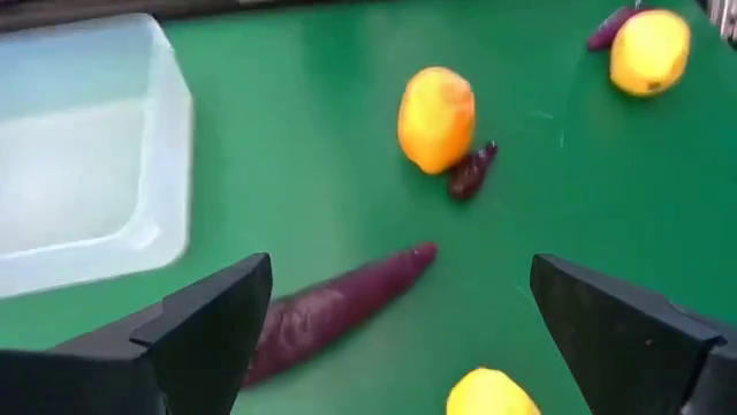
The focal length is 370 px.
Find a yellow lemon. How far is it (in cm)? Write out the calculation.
Location: (487, 393)
Edges: (450, 391), (524, 391)
Apparent size = 524 - 450 = 74 px
Real size ≈ 3.6 cm
Depth = focal length · real size / apparent size = 370 · 3.6 / 74 = 18.0 cm
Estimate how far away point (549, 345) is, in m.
0.224
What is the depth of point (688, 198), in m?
0.259
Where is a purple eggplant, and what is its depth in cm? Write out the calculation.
Location: (316, 315)
Edges: (323, 282), (347, 331)
Apparent size = √((347 - 323)² + (331 - 282)²) = 55 px
Real size ≈ 3.1 cm
Depth = focal length · real size / apparent size = 370 · 3.1 / 55 = 20.9 cm
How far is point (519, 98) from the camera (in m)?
0.309
